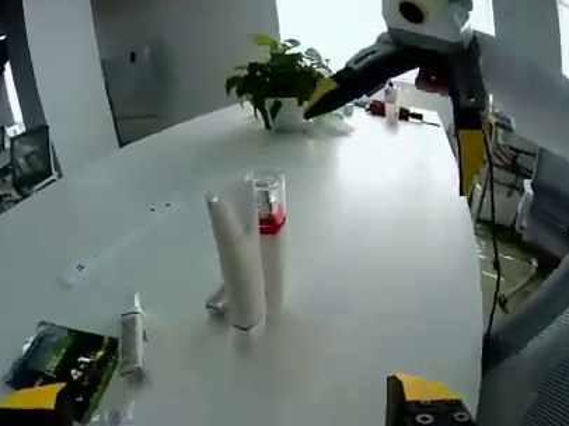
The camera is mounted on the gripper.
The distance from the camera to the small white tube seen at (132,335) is 27 centimetres.
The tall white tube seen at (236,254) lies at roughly 23 centimetres from the camera.
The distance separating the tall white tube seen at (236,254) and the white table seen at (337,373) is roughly 16 centimetres.
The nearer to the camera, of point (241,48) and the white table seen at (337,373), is the white table seen at (337,373).
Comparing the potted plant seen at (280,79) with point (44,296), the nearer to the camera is point (44,296).
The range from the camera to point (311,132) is 102 centimetres.
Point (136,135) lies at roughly 322 centimetres from the camera.
